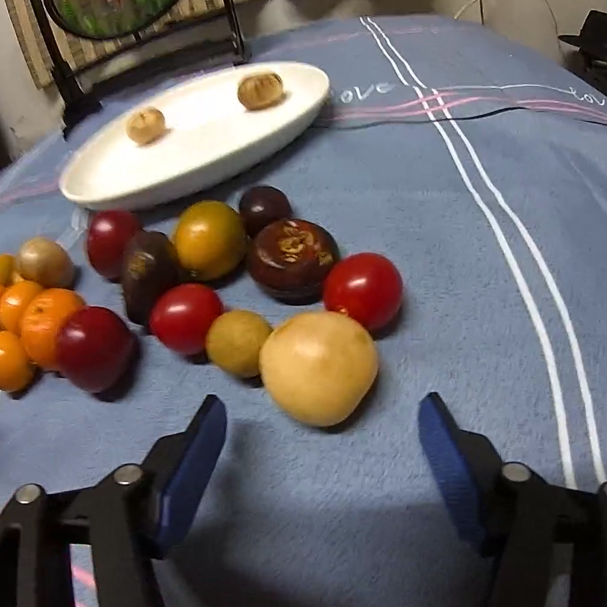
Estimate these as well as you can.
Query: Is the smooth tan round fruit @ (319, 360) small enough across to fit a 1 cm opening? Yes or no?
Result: No.
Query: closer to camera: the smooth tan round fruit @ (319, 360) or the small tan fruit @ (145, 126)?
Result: The smooth tan round fruit.
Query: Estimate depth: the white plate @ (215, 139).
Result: 29.1 cm.
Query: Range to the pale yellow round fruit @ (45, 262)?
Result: 18.1 cm.
